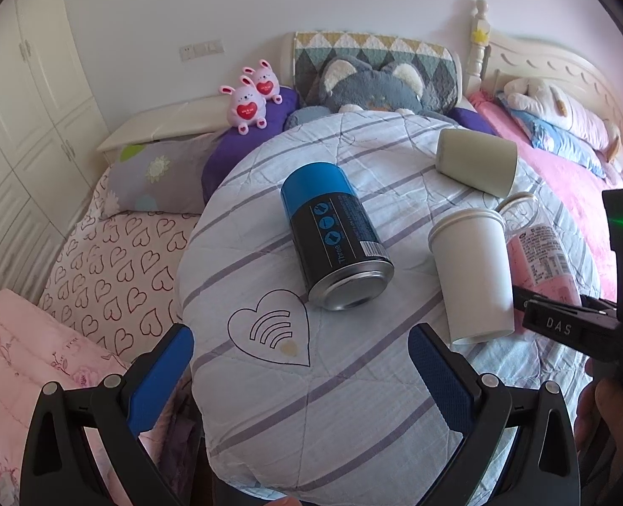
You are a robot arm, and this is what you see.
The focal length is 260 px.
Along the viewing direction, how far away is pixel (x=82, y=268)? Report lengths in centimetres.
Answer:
The z-distance from the camera to pixel (x=82, y=268) is 76.4cm.
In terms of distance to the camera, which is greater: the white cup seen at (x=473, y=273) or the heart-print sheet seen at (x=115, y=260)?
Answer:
Between the white cup seen at (x=473, y=273) and the heart-print sheet seen at (x=115, y=260), the more distant from the lens is the heart-print sheet.
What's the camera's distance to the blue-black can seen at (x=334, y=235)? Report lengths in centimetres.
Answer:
The camera sees the blue-black can seen at (x=334, y=235) at a depth of 17.5cm.
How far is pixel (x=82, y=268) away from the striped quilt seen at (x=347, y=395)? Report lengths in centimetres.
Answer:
In the real scene, pixel (x=82, y=268) and the striped quilt seen at (x=347, y=395) are separated by 114.4cm, point to point.
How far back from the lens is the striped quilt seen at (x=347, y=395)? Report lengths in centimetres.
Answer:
The depth at the striped quilt seen at (x=347, y=395) is 16.4cm.
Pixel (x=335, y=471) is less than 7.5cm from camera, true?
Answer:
No.
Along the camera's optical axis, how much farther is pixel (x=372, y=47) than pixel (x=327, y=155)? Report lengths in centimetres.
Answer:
The difference in camera distance, pixel (x=372, y=47) minus pixel (x=327, y=155), is 43.8cm.
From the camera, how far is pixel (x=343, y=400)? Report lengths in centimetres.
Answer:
The range from the camera to pixel (x=343, y=400) is 16.2cm.
